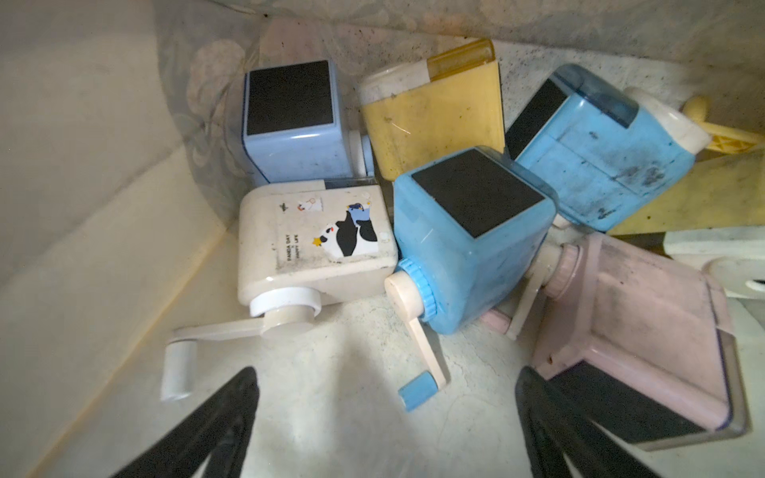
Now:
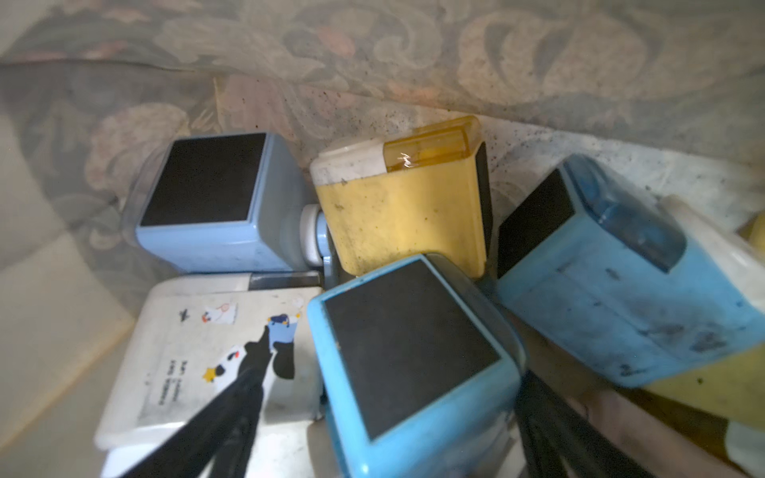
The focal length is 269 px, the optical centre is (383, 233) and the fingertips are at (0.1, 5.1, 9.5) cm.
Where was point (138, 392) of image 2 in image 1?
[268, 254]
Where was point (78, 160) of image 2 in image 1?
[183, 84]
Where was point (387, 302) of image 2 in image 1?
[459, 172]
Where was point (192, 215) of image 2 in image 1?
[287, 123]
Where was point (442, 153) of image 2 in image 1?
[474, 61]
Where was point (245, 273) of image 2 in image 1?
[318, 179]
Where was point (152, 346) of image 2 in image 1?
[267, 227]
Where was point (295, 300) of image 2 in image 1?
[363, 194]
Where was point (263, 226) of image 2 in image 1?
[342, 129]
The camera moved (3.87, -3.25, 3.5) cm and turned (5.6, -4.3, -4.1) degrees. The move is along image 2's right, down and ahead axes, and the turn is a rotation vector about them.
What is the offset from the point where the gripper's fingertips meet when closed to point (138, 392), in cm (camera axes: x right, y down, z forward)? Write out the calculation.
Same point in image 1: (268, 254)
Lens distortion: small
Corrected for the turn = (268, 254) rotated by (-5.6, 4.3, 4.1) degrees = (288, 272)
Disparity in x = 288 - 138 = 150 px
Pixels from centre = 288 - 383 = -95 px
Depth = (focal length × move right - pixels from centre × move ahead) / disparity = (269 × 3.87 - (-95) × 3.5) / 150 = (1041.03 - (-332.5)) / 150 = 1373.53 / 150 = 9.2 cm
Right of the camera ≈ -8.5 cm
Down from the camera ≈ 5.0 cm
From the fingertips = (right, down, depth) - fingertips = (-8.5, 5.0, 9.2) - (0.1, 5.1, 9.5) = (-8.6, -0.1, -0.3) cm
Between the fingers? no
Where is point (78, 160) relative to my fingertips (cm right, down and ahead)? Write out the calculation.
Same point in image 1: (183, 84)
Lens distortion: small
Corrected for the turn = (183, 84) rotated by (-5.6, 4.3, 4.1) degrees = (230, 111)
Disparity in x = 230 - 78 = 152 px
Pixels from centre = 230 - 383 = -153 px
Depth = (focal length × move right - pixels from centre × move ahead) / disparity = (269 × 3.87 - (-153) × 3.5) / 152 = (1041.03 - (-535.5)) / 152 = 1576.53 / 152 = 10.4 cm
Right of the camera ≈ -11.9 cm
Down from the camera ≈ -2.6 cm
From the fingertips = (right, down, depth) - fingertips = (-11.9, -2.6, 10.4) - (0.1, 5.1, 9.5) = (-12.0, -7.7, 0.9) cm
Between the fingers? no
